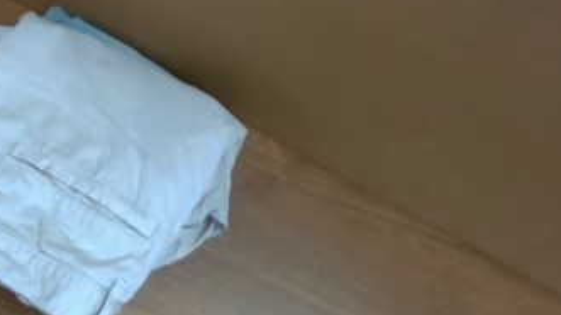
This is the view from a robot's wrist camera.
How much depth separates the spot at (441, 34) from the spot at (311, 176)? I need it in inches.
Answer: By about 8.4 inches.
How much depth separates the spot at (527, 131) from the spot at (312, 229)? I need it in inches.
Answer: By about 4.9 inches.
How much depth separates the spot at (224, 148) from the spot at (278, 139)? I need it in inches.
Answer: By about 5.2 inches.
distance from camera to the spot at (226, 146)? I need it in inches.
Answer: Roughly 20.8 inches from the viewpoint.
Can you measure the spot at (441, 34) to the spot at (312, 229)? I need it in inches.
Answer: 10.6 inches or so.
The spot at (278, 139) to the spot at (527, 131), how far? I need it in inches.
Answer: Around 10.3 inches.
